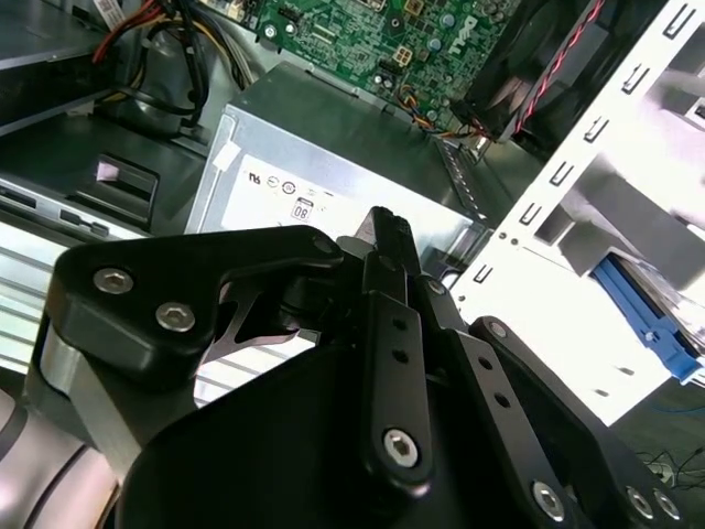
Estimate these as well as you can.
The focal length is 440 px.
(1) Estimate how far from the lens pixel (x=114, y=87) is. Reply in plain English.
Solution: The depth of pixel (x=114, y=87) is 31.9 cm.
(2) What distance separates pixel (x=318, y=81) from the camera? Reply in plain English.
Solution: The z-distance from the camera to pixel (x=318, y=81) is 32.2 cm.
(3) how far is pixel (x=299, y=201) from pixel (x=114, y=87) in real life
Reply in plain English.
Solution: The direct distance between pixel (x=114, y=87) and pixel (x=299, y=201) works out to 20.6 cm.
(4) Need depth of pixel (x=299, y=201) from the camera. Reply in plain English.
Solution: Along the camera's viewing axis, pixel (x=299, y=201) is 21.8 cm out.
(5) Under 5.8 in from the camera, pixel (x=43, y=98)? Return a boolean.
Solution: False
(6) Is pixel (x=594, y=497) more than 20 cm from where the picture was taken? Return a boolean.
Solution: False
